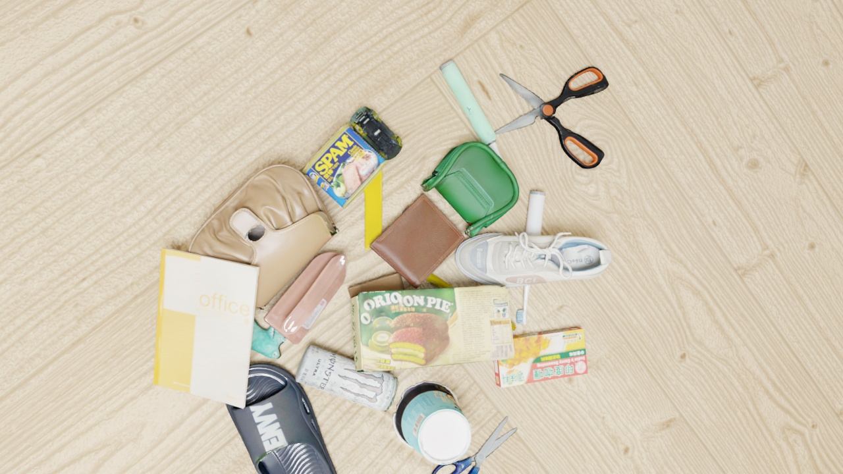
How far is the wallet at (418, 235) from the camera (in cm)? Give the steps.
Edge pixels: (392, 268), (446, 215)
Actual size across the line of sight: about 11.7 cm
Apparent size = sqrt((446 - 392)^2 + (268 - 215)^2) = 76 px
Focal length: about 600 px
Depth = focal length * actual size / apparent size = 600 * 11.7 / 76 = 92.4 cm
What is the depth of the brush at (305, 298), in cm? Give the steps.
Edge pixels: (342, 254), (280, 333)
Actual size across the line of sight: about 14.8 cm
Apparent size = sqrt((342 - 280)^2 + (333 - 254)^2) = 100 px
Depth = focal length * actual size / apparent size = 600 * 14.8 / 100 = 88.8 cm
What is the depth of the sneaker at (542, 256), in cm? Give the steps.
Edge pixels: (454, 260), (611, 256)
Actual size across the line of sight: about 24.3 cm
Apparent size = sqrt((611 - 454)^2 + (260 - 256)^2) = 157 px
Depth = focal length * actual size / apparent size = 600 * 24.3 / 157 = 92.9 cm
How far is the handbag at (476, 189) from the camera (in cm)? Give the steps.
Edge pixels: (444, 156), (502, 215)
Actual size across the line of sight: about 13.1 cm
Apparent size = sqrt((502 - 444)^2 + (215 - 156)^2) = 83 px
Depth = focal length * actual size / apparent size = 600 * 13.1 / 83 = 94.7 cm
